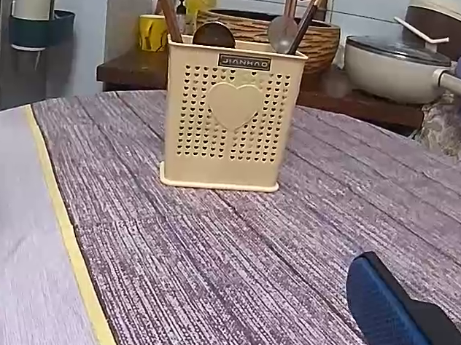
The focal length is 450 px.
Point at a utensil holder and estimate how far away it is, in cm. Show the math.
Pixel: (230, 98)
Edge pixels: (166, 110), (291, 119)
Span in the image = sqrt((291 - 166)**2 + (119 - 110)**2) = 125 px
Actual span ~ 13.1 cm
Depth = focal length * actual span / span in the image = 450 * 13.1 / 125 = 47.2 cm
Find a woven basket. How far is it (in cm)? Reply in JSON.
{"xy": [319, 45], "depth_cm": 101.2}
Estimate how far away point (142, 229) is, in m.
0.392
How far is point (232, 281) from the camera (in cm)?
33.0
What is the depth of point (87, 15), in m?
1.101
